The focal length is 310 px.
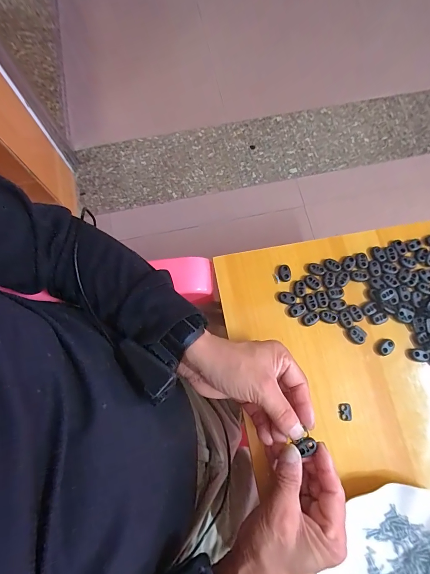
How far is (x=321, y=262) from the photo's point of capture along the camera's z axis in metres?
0.397

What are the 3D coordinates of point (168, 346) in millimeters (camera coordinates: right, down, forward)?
(-45, 58, 298)

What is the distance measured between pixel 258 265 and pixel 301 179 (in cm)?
71.7

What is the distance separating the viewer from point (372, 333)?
0.373m

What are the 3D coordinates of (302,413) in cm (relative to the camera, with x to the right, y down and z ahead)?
(8.6, 12.4, 30.2)

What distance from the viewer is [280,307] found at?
383 mm

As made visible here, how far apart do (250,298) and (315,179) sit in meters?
0.776

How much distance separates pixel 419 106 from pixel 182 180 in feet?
2.909

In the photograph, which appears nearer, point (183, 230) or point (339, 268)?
point (339, 268)

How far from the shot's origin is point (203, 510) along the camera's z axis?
1.210 feet

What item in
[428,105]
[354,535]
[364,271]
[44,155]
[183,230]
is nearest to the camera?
[354,535]

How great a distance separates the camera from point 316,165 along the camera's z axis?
3.355 feet

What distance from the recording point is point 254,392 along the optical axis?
28.2 centimetres

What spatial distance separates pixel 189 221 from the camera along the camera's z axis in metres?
0.947

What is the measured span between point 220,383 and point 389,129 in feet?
3.833

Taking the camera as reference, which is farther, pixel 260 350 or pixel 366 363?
pixel 366 363

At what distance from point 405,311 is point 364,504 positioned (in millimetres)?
217

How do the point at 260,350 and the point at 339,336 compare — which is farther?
the point at 339,336

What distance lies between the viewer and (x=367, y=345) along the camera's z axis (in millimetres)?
371

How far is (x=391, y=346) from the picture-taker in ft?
1.211

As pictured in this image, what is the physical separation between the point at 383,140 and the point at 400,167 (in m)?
0.115

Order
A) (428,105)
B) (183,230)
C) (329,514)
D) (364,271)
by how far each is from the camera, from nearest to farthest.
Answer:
(329,514), (364,271), (183,230), (428,105)

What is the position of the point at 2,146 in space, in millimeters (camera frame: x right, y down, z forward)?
(-392, -258, 571)
